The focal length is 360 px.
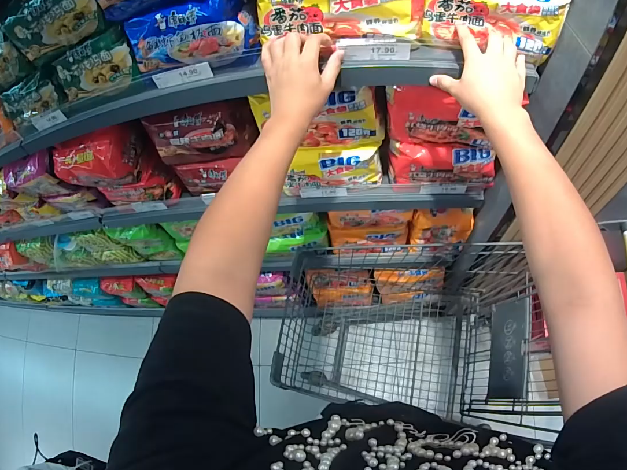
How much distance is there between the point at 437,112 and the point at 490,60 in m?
0.167

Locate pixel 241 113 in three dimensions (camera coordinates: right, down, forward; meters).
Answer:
(-0.144, -0.233, 0.649)

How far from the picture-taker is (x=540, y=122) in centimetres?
50.9

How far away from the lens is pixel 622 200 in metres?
0.589

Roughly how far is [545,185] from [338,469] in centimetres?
31.6

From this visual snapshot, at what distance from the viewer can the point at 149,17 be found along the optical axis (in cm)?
37.4

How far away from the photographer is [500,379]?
0.789m

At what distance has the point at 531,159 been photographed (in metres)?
0.307

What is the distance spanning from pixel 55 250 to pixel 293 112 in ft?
4.152

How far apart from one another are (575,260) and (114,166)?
2.518 ft

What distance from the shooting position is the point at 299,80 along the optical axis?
0.419 meters

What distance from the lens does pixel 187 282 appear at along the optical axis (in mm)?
304

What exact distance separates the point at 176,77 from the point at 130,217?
56.4 centimetres

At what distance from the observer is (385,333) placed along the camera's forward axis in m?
1.131

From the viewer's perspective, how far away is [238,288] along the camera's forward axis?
12.42 inches

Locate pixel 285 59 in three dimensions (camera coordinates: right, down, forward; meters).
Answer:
(-0.044, -0.227, 0.421)

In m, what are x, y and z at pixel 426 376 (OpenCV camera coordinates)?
(0.346, 0.450, 1.018)

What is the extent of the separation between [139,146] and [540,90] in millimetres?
799
